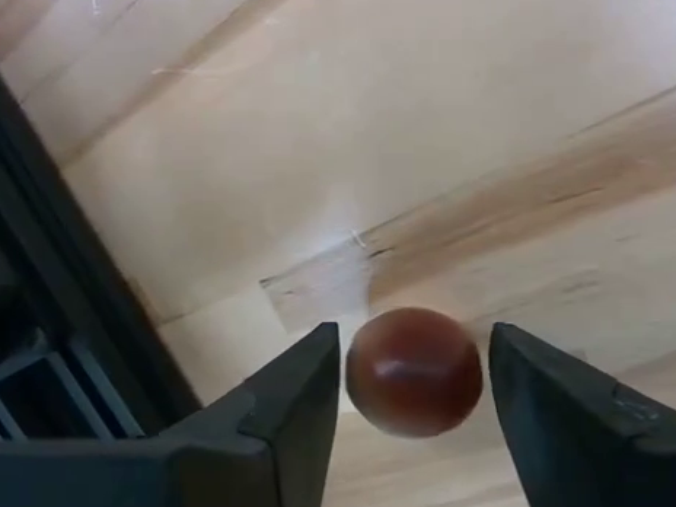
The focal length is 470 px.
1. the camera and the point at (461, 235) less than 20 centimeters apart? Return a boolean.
True
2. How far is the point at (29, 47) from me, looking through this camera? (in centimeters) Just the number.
13.2
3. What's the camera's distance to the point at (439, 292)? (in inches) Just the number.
4.3
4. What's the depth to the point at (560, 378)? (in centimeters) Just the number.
7.3
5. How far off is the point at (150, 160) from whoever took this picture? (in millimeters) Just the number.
129
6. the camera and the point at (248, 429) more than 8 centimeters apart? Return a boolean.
False
